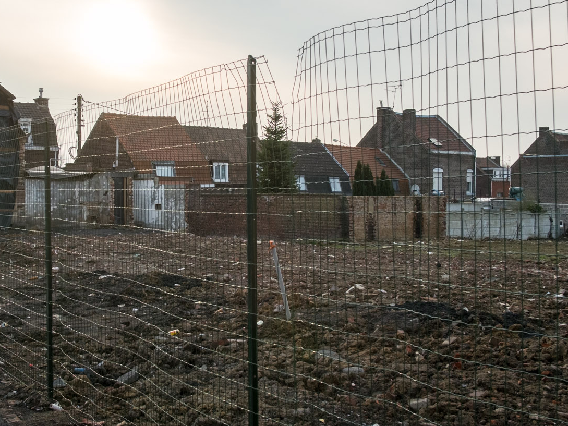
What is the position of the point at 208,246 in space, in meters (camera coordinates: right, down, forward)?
(-0.44, 0.20, 3.83)

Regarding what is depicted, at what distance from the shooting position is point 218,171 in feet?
12.2

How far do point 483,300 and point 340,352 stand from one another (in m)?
3.47

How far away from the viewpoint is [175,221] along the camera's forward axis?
156 inches

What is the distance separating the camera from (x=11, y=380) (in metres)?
5.72

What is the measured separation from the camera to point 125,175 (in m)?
4.46

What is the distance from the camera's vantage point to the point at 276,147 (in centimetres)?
335

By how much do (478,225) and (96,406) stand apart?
10.8 ft

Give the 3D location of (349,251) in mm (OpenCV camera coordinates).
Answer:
(366, 216, 3765)

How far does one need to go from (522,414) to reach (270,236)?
2.46 meters

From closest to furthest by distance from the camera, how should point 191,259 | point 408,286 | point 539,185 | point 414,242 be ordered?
1. point 539,185
2. point 414,242
3. point 191,259
4. point 408,286

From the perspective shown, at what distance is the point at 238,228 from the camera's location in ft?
12.3

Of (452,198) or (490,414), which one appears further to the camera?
(490,414)

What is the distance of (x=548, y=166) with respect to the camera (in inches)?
93.8

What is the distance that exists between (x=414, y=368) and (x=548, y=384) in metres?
1.12

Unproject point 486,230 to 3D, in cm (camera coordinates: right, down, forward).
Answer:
(81, 7, 269)

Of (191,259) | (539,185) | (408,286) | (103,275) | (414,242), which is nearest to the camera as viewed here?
(539,185)

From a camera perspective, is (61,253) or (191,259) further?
(61,253)

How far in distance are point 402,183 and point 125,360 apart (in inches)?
163

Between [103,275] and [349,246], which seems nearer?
[349,246]

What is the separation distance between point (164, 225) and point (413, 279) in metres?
1.88

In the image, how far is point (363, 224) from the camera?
2918 millimetres

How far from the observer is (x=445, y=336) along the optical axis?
692 centimetres
